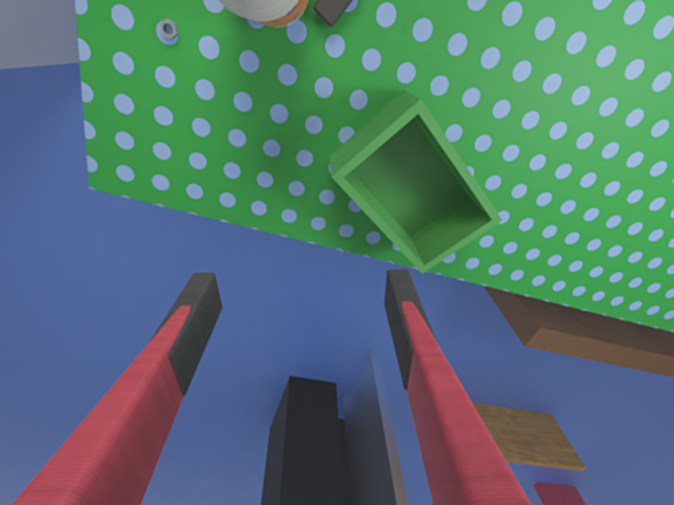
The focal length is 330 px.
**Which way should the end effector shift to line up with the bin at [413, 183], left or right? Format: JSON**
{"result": "right"}

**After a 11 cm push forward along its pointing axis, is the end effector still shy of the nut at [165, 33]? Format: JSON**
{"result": true}

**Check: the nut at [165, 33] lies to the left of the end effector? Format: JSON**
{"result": true}

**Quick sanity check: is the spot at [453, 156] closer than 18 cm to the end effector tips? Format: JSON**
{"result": false}

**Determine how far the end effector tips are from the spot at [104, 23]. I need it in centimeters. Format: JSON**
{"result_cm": 33.9}

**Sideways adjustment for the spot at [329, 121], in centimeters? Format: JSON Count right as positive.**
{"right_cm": 1.2}

